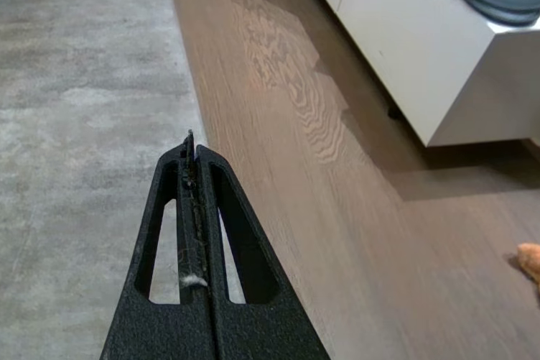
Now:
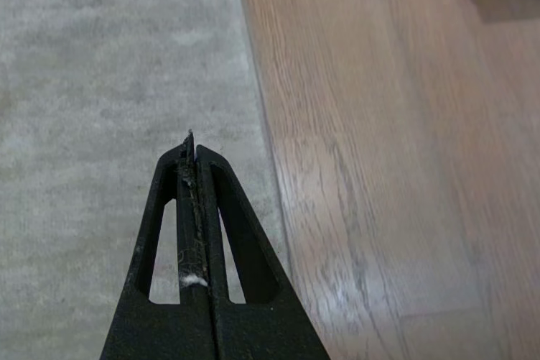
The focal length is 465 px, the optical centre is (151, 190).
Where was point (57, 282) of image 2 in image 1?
out of view
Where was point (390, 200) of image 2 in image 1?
[346, 338]
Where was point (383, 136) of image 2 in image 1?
[336, 286]
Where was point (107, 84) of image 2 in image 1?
[115, 245]
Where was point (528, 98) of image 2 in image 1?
[446, 256]
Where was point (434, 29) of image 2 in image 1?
[367, 205]
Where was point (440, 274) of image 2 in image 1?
out of view
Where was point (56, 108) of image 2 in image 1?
[74, 263]
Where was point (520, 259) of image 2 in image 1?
out of view
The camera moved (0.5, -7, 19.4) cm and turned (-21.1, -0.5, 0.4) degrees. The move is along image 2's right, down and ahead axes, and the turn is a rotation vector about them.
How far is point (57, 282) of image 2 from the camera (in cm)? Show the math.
Match in image 1: out of view, so can't triangulate
Depth by eye ≈ 68.3 cm
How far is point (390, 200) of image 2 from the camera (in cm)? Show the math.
Match in image 1: (346, 338)
Lens distortion: small
Corrected for the turn = (346, 338) rotated by (21.1, 0.5, -0.4) degrees = (342, 161)
Disparity in x = 342 - 390 = -48 px
Pixels from centre = 342 - 151 = 191 px
Depth = (focal length · move right - pixels from centre · move ahead) / disparity = (465 · 0.5 - 191 · 19.4) / (-48) = (232.5 - 3705.4) / (-48) = -3472.9 / (-48) = 72.4 cm
